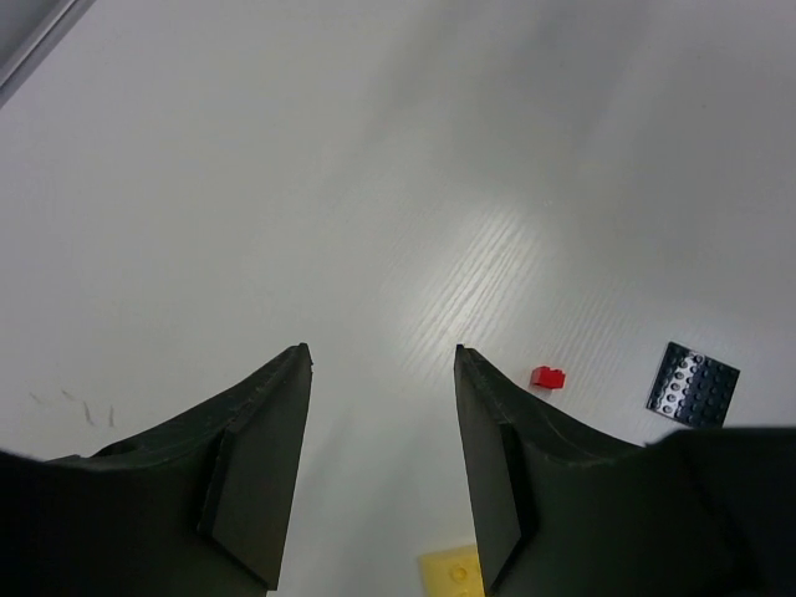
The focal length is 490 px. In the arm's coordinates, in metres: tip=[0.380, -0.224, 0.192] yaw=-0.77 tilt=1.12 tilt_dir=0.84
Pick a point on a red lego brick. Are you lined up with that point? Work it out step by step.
Red lego brick: at (549, 378)
Where the gripper would land, going straight down: (412, 394)
Gap right in the picture ~ 0.086 m
Gap up in the picture ~ 0.008 m
Picture right, in the arm's axes = (cos(yaw), sin(yaw)) = (cos(-0.77), sin(-0.77)) = (0.718, -0.696)
Picture up, in the arm's axes = (-sin(yaw), cos(yaw)) = (0.696, 0.718)
Move = gap right * picture right + gap up * picture up = 0.086 * (0.718, -0.696) + 0.008 * (0.696, 0.718) = (0.067, -0.054) m
Goal = tip + move = (0.380, -0.224) + (0.067, -0.054) = (0.447, -0.278) m
Distance to move = sqrt(0.067**2 + (-0.054)**2) = 0.086 m
Lined up (within 0.02 m)? 0.086 >= 0.02, so no
